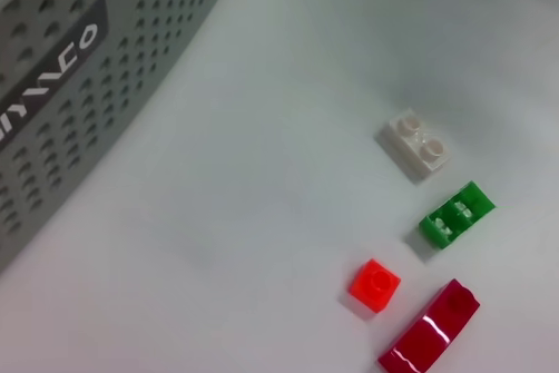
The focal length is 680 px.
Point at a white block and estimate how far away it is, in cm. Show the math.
Position in the image: (422, 149)
Endpoints: (393, 120), (439, 167)
Size in the image = √((439 - 393)² + (167 - 120)²) = 66 px
True size ≈ 3.1 cm
Depth = focal length · true size / size in the image = 680 · 3.1 / 66 = 31.9 cm
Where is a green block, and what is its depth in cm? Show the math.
Position in the image: (469, 205)
Endpoints: (445, 202), (467, 229)
Size in the image = √((467 - 445)² + (229 - 202)²) = 35 px
True size ≈ 1.5 cm
Depth = focal length · true size / size in the image = 680 · 1.5 / 35 = 29.1 cm
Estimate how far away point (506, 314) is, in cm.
29.8
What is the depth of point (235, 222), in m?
0.292
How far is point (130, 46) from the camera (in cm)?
23.9
